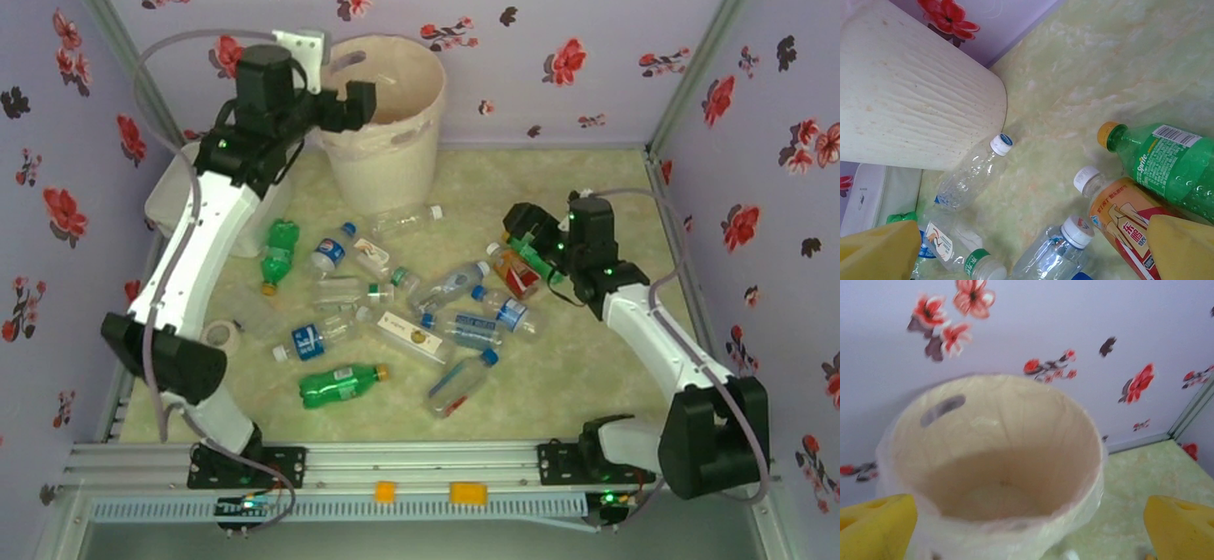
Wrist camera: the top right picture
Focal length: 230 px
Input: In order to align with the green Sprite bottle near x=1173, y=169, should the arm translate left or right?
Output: Right.
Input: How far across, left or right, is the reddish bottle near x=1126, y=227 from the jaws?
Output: Right: 7.7 centimeters.
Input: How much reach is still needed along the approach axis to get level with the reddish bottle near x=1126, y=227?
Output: 6.7 centimeters.
